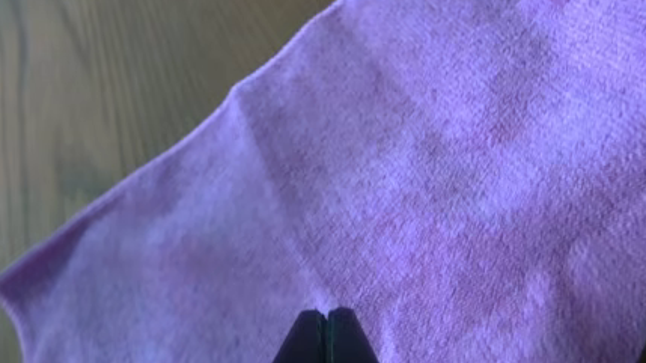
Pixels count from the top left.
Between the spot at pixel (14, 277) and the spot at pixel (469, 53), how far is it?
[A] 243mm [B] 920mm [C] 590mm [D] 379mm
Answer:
A
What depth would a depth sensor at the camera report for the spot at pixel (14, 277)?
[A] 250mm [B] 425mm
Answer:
A
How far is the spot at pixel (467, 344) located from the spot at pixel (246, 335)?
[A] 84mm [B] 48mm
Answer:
A
